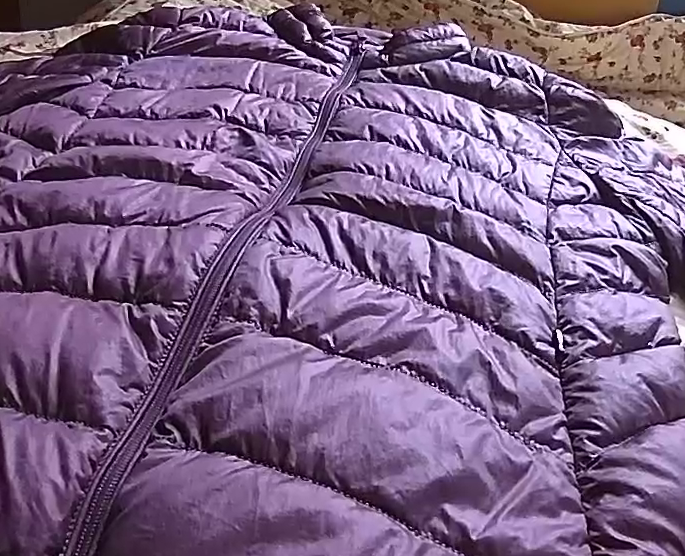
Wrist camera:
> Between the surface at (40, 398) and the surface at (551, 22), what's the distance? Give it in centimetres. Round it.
99 centimeters
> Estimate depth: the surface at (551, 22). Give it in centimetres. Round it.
94 centimeters
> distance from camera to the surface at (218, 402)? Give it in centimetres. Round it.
18 centimeters
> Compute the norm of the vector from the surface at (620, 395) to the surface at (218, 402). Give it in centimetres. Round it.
15 centimeters
